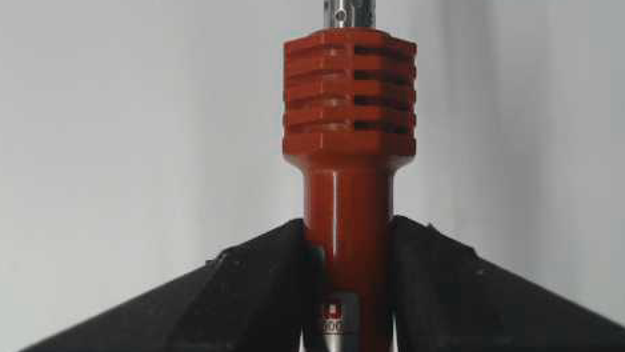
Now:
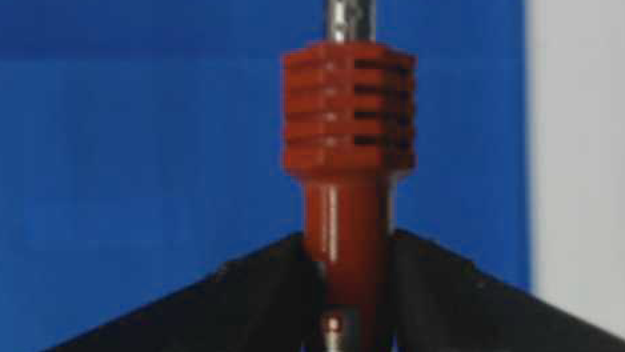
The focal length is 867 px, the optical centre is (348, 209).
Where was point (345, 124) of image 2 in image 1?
moved
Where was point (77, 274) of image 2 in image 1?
out of view
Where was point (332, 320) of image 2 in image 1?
moved
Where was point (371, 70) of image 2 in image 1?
moved
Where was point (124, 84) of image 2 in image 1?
out of view
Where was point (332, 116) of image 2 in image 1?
moved
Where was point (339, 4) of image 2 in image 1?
moved
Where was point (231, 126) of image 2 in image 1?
out of view
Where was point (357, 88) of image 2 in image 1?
moved
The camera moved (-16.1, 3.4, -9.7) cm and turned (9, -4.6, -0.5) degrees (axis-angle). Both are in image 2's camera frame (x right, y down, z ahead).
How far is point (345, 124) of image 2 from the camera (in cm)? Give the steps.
Same point in image 1: it moved, so can't triangulate
Depth ≈ 14.7 cm
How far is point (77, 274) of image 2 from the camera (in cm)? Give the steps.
Same point in image 1: out of view, so can't triangulate
Depth ≈ 31.3 cm
